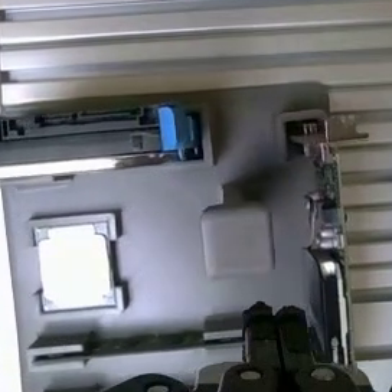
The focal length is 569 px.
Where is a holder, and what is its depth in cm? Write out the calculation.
Location: (239, 238)
Endpoints: (202, 243), (271, 237)
Span in pixels = √((271 - 202)² + (243 - 237)²) = 69 px
Actual span ≈ 2.8 cm
Depth = focal length × actual span / span in pixels = 569 × 2.8 / 69 = 23.1 cm
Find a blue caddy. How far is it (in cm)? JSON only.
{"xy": [58, 141], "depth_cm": 21.8}
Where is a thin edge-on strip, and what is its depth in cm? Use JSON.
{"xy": [130, 340], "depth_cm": 36.9}
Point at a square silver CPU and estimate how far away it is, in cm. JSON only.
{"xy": [75, 265], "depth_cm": 35.5}
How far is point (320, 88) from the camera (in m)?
0.369
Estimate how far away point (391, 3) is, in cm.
37.0
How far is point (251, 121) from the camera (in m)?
0.365
